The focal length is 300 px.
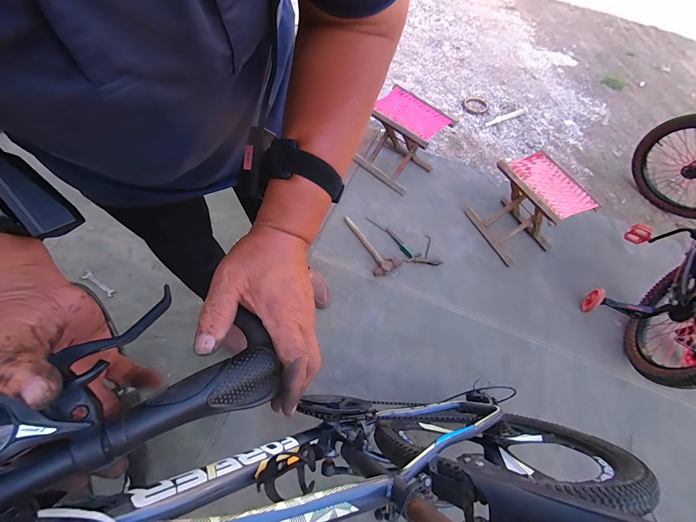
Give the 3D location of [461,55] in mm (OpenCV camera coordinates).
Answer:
(841, -1530, 2221)

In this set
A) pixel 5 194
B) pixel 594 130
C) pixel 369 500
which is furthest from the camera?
pixel 594 130

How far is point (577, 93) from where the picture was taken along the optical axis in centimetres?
206.8

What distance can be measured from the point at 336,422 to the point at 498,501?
35.1 cm

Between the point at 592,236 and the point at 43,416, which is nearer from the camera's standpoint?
the point at 43,416

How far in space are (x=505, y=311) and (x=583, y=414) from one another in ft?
1.234

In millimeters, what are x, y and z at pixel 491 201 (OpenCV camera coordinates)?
(698, -289, 1451)

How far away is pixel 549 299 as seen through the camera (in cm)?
117.5

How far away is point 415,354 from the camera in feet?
3.400

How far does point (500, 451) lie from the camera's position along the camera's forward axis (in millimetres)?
635

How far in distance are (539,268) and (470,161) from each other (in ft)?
2.282

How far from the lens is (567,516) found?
367 mm

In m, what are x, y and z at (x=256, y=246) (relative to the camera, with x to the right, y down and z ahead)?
(-0.077, -0.012, 0.253)

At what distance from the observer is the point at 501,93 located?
1.975 metres

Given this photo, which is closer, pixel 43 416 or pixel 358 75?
pixel 43 416

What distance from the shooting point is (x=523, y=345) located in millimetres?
1071

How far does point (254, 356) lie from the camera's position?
245 mm

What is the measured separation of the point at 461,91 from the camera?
1956mm

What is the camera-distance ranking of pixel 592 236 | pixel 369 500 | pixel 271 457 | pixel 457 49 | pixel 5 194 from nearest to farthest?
pixel 5 194
pixel 369 500
pixel 271 457
pixel 592 236
pixel 457 49

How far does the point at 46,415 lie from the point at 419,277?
1.111m

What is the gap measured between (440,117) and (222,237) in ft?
3.478

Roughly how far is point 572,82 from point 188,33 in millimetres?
2875

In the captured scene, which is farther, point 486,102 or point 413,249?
point 486,102
